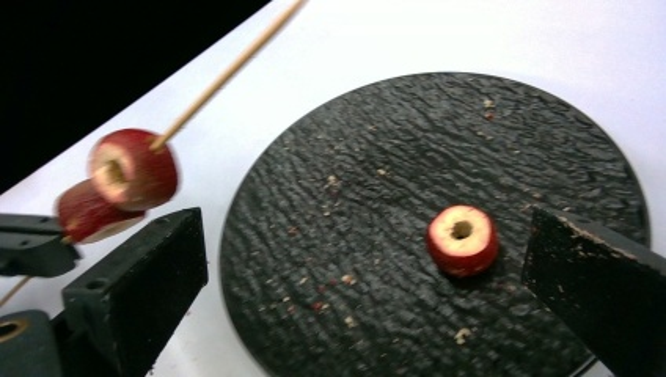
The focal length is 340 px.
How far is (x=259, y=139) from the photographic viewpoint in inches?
11.69

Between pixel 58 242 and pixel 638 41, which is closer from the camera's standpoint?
pixel 58 242

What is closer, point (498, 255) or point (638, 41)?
point (498, 255)

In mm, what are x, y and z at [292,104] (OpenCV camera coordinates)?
(-36, -77, 313)

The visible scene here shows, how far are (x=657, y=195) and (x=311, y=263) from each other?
16.9 centimetres

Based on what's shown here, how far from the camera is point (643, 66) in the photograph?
0.206 m

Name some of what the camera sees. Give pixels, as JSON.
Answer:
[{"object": "loose fruit ring", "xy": [462, 237]}]

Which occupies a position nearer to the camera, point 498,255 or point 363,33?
point 498,255

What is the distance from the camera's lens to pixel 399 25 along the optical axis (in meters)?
0.336

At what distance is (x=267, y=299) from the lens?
0.175 m

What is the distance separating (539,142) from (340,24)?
0.277 metres

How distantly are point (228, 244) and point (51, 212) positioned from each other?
0.259 metres

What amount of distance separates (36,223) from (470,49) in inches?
12.15

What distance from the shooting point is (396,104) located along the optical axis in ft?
0.769

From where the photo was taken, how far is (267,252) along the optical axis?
19.7cm

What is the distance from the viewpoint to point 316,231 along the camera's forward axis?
0.656 ft

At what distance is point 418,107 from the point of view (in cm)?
22.6

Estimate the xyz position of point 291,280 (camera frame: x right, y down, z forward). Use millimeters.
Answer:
(-22, 49, 182)
